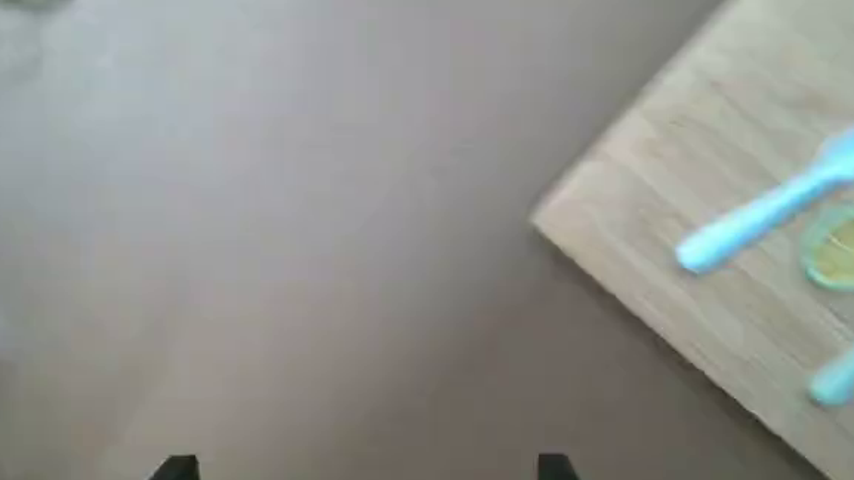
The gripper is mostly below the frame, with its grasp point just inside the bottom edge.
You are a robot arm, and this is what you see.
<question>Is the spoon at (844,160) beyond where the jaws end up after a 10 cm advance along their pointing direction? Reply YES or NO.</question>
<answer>YES</answer>
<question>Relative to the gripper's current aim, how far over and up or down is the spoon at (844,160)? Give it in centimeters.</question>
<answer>29.1 to the right, 9.3 up</answer>
